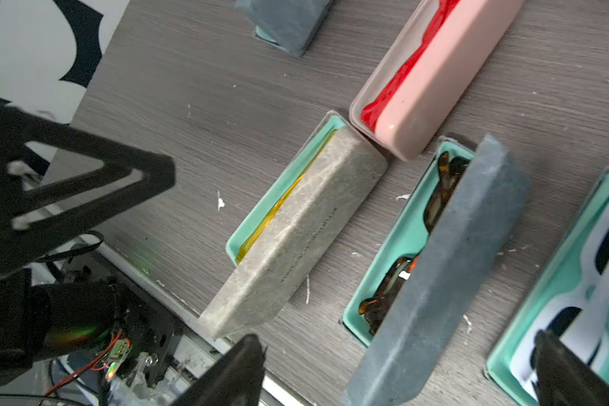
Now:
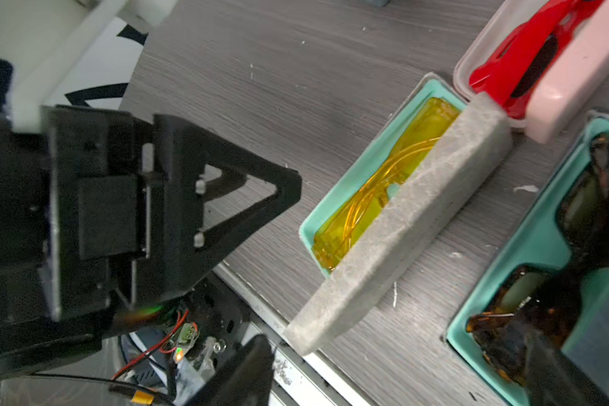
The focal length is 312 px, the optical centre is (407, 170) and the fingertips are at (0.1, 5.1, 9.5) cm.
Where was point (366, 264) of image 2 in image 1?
[262, 257]
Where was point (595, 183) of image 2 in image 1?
[443, 188]
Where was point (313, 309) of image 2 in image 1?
[221, 298]
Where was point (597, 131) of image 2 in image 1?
[443, 150]
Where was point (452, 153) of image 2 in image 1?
[322, 169]
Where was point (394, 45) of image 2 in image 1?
[308, 88]
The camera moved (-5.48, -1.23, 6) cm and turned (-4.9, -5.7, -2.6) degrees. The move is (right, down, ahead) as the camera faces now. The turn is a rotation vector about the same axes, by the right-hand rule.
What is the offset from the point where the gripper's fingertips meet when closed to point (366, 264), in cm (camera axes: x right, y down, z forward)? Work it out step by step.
Same point in image 1: (262, 257)
Lens distortion: small
Corrected for the turn = (262, 257) rotated by (4.9, 5.7, 2.6) degrees = (298, 220)
Disparity in x = 298 - 366 = -68 px
Pixels from centre = 298 - 407 = -109 px
Depth = (focal length * move right - pixels from centre * move ahead) / disparity = (312 * (-5.48) - (-109) * 6) / (-68) = (-1709.76 - (-654)) / (-68) = -1055.76 / (-68) = 15.5 cm
Right of the camera ~ -2.0 cm
Down from the camera ~ 4.4 cm
Offset = (right, down, depth) - fingertips = (-2.0, 4.4, 15.5) - (0.1, 5.1, 9.5) = (-2.1, -0.7, 6.0) cm
Between the fingers? no
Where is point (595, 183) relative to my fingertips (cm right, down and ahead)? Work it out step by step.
Same point in image 1: (443, 188)
Lens distortion: small
Corrected for the turn = (443, 188) rotated by (4.9, 5.7, 2.6) degrees = (475, 164)
Disparity in x = 475 - 595 = -120 px
Pixels from centre = 475 - 407 = 68 px
Depth = (focal length * move right - pixels from centre * move ahead) / disparity = (312 * (-5.48) - 68 * 6) / (-120) = (-1709.76 - 408) / (-120) = -2117.76 / (-120) = 17.6 cm
Right of the camera = (x - centre x) * depth / focal length = (595 - 407) * 17.6 / 312 = 10.6 cm
Down from the camera = (y - centre y) * depth / focal length = (183 - 170) * 17.6 / 312 = 0.7 cm
Offset = (right, down, depth) - fingertips = (10.6, 0.7, 17.6) - (0.1, 5.1, 9.5) = (10.5, -4.4, 8.1) cm
Between the fingers? no
